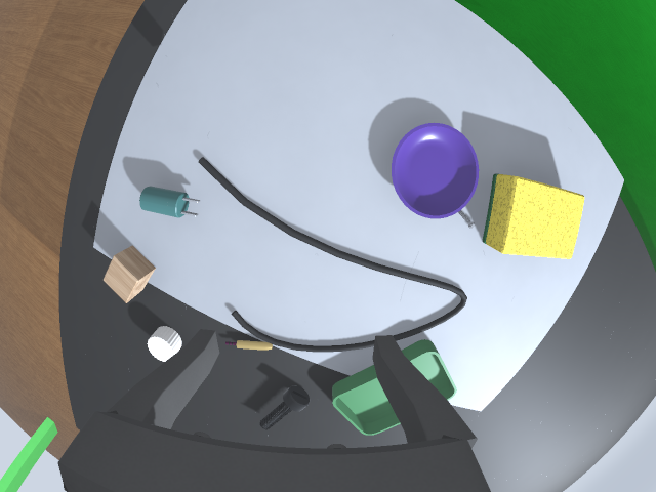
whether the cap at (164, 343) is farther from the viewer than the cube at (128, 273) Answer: Yes
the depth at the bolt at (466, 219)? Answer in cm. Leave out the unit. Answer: 25.1
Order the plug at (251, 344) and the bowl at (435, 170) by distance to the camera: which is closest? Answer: bowl
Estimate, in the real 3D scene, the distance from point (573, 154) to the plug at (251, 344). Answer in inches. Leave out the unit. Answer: 17.0
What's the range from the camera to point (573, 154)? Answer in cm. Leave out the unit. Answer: 23.5
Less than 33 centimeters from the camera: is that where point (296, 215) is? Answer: Yes
